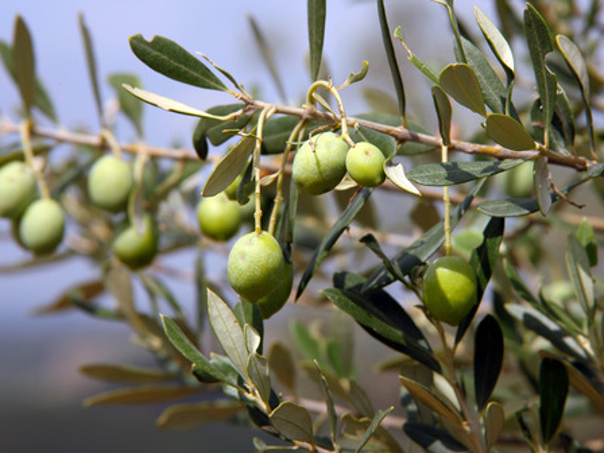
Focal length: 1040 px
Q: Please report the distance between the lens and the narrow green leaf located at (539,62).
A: 326 millimetres
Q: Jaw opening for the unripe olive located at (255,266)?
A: 17 millimetres
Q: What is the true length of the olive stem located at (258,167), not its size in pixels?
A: 38 millimetres
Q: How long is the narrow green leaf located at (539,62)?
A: 43 millimetres
